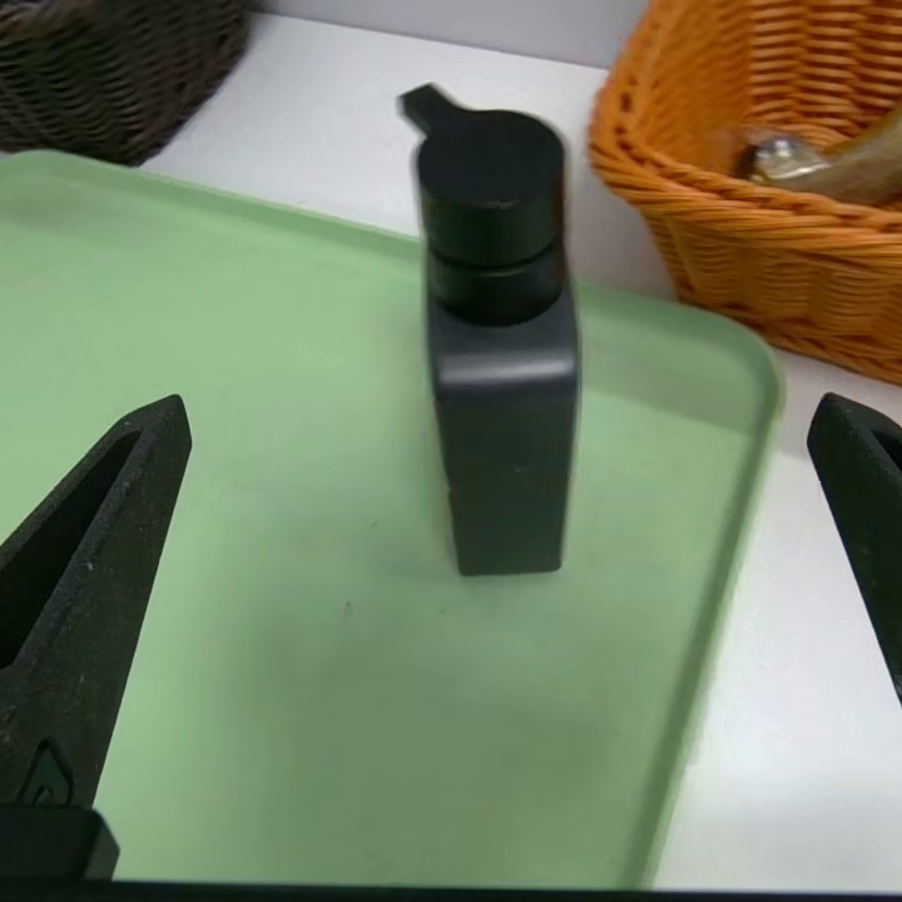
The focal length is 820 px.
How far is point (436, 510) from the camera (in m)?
0.277
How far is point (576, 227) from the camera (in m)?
0.356
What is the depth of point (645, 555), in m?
0.261
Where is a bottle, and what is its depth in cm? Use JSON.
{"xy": [489, 158], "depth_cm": 16.3}
